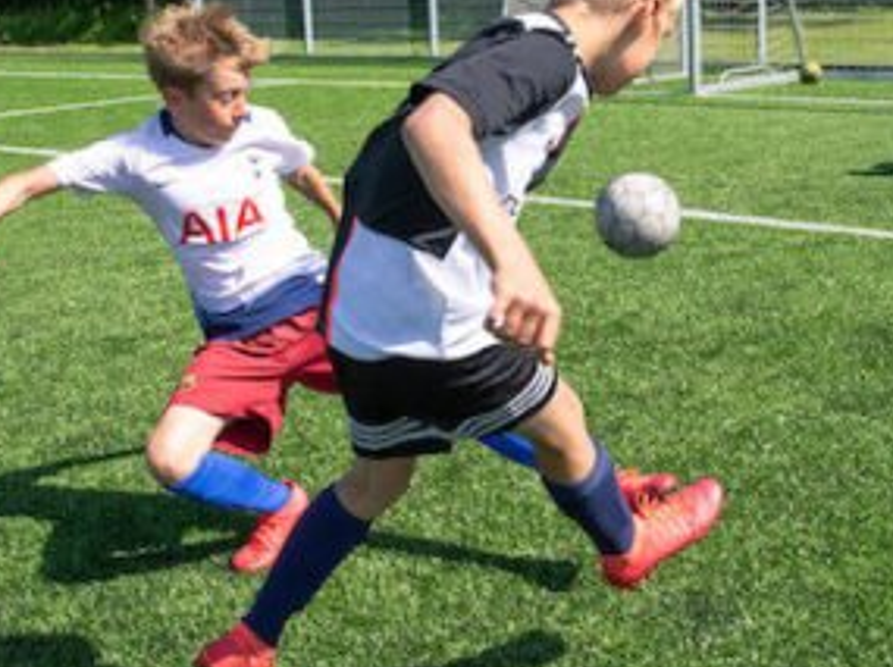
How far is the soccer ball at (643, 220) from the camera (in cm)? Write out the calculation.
Edge pixels: (593, 215), (682, 215)
Real size ≈ 21.3 cm
Size in pixels = 682 − 593 = 89 px
Focal length ≈ 1250 px
Distance from the camera = focal length × real size ÷ size in pixels = 1250 × 21.3 ÷ 89 = 299.2 cm
